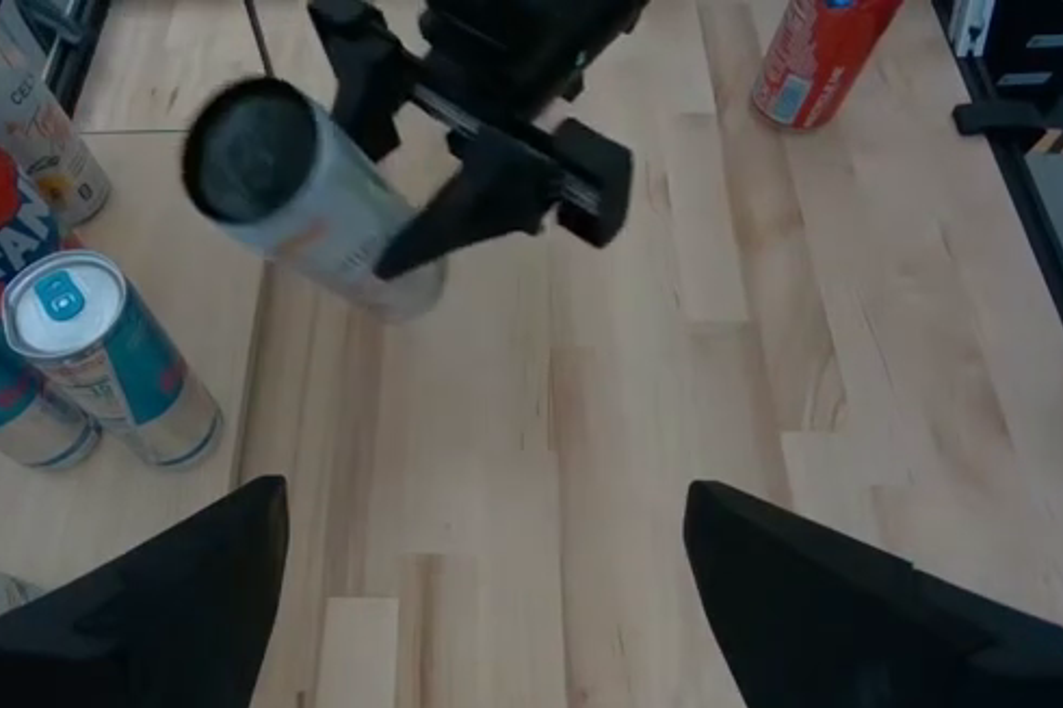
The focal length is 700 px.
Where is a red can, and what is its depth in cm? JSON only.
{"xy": [830, 33], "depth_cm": 46.1}
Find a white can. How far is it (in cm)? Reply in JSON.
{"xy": [291, 191], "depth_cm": 24.1}
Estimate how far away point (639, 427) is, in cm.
44.1
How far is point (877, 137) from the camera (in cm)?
53.3
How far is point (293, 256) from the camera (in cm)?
26.8
